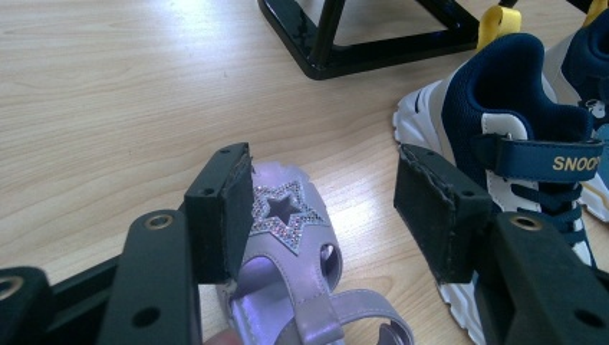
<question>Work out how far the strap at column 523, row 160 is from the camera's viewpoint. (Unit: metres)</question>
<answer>The strap at column 523, row 160 sits about 0.159 metres away.</answer>
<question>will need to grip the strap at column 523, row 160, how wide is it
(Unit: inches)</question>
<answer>That'd be about 0.8 inches.</answer>
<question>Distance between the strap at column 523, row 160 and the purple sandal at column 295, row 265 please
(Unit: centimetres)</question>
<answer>Around 12.8 centimetres.</answer>
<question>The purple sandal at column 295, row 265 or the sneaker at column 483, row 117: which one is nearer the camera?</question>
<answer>Looks like the purple sandal.</answer>
